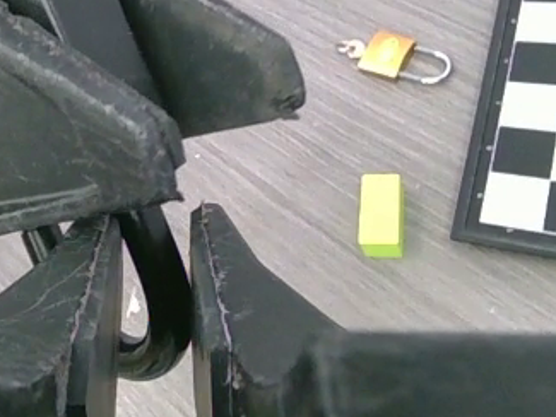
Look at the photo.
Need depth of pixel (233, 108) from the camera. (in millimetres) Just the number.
139
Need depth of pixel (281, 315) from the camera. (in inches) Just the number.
3.5
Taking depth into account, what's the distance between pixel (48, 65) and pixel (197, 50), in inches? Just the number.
1.4
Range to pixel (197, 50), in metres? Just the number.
0.138
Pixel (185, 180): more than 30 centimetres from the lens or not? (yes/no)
Yes
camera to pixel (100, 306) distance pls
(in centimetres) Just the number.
9.2
